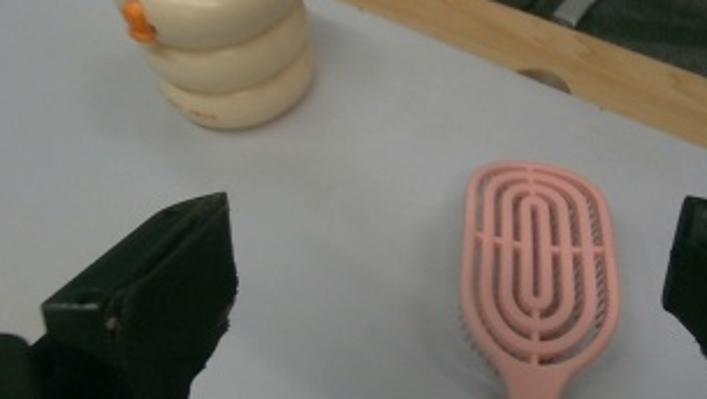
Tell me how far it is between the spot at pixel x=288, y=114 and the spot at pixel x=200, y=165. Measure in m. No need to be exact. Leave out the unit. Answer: 0.07
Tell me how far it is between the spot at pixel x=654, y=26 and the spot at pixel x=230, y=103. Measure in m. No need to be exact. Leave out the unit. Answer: 1.41
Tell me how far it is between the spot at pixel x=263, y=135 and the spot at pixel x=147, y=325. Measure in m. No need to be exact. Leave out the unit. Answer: 0.27
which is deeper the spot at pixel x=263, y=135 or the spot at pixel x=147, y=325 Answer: spot at pixel x=263, y=135
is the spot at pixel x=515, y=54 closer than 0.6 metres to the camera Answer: Yes.
